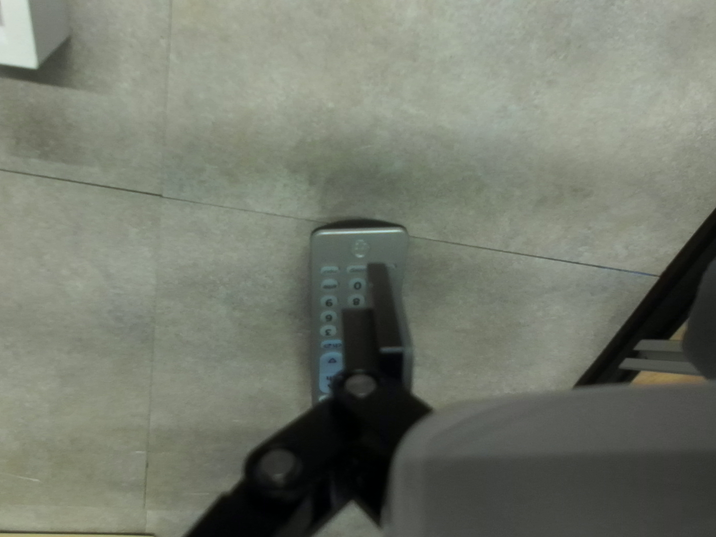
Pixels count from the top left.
Between pixel (490, 35) and pixel (91, 362), the one more in the foreground is pixel (490, 35).
The distance from the camera to pixel (101, 367) comes out to 0.34 m.
Pixel (505, 173) is at a depth of 0.28 m.
Measured point to point, pixel (490, 35) and pixel (505, 173) are 0.07 m apart.
Pixel (688, 244) lies at roughly 0.33 m from the camera.
The depth of pixel (655, 353) is 0.36 m.
By my estimate, pixel (69, 384) is 0.35 m from the camera.
